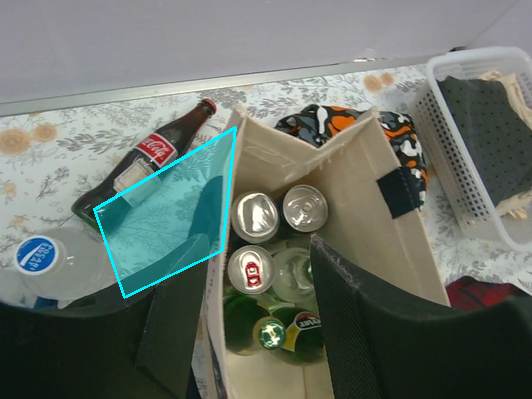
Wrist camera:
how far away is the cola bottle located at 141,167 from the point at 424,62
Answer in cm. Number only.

63.8

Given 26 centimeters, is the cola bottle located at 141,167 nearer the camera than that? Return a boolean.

false

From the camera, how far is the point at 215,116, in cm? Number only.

53.2

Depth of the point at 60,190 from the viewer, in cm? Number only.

44.2

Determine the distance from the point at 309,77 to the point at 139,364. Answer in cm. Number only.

61.2

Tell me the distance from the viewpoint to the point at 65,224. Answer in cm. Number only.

43.2

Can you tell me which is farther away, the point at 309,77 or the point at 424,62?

point at 424,62

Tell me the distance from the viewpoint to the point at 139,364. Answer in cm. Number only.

6.9

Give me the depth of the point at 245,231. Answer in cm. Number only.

33.8

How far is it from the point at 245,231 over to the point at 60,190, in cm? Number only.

28.1

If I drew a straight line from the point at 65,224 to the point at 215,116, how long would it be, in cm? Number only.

27.2

